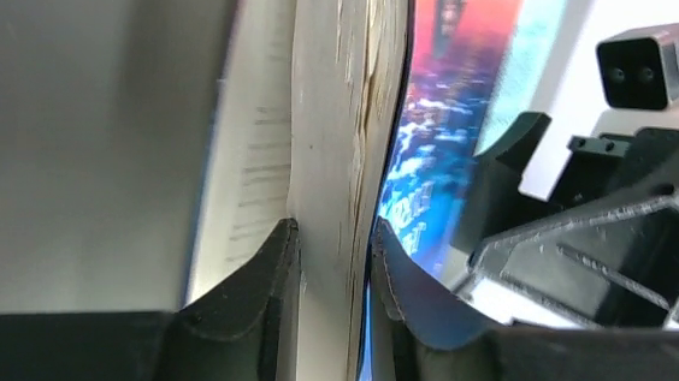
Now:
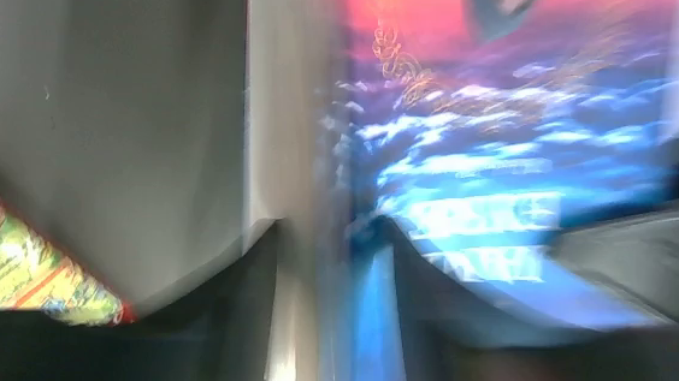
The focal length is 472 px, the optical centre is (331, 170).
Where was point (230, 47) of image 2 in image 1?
[185, 209]
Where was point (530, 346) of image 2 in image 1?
on the gripper
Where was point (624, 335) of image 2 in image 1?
on the gripper
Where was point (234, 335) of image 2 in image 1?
on the gripper
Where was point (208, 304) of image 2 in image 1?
on the gripper
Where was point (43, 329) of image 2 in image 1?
on the gripper
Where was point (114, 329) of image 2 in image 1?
on the gripper
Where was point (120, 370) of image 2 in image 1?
on the gripper
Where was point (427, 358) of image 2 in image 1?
on the gripper
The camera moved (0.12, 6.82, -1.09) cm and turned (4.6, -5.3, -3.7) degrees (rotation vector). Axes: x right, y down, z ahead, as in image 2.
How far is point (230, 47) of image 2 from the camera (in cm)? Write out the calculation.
In image 1: (185, 209)
Lens distortion: small
With the camera's turn undone = (185, 209) rotated by (-4.6, 5.3, 3.7) degrees = (227, 238)
Shift in y = 238 − 47 = 191 px
Pixels from centre = 238 − 170 = 68 px
Depth = (focal length × move down − pixels from centre × move ahead) / shift = (472 × 6.82 − 68 × (-1.09)) / 191 = (3219.04 − (-74.12)) / 191 = 3293.16 / 191 = 17.2 cm
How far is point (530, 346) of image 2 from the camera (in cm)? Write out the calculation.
In image 1: it moves with the camera, so can't triangulate
Depth by eye ≈ 4.3 cm
